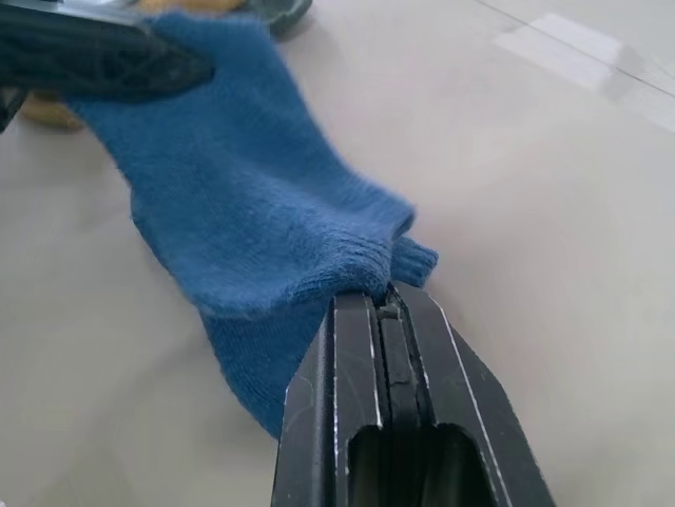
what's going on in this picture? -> a black gripper is pinching a blue knitted item that looks like a sock over a pale, shiny surface, with another dark gripper arm or tool at the upper left and some yellowish and dark green things partly in view behind it.
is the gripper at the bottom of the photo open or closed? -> closed, pinching the fabric
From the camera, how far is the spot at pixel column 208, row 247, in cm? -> 13.3
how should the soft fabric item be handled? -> pinch it by an edge and lift gently
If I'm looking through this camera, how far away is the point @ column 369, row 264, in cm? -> 9.3
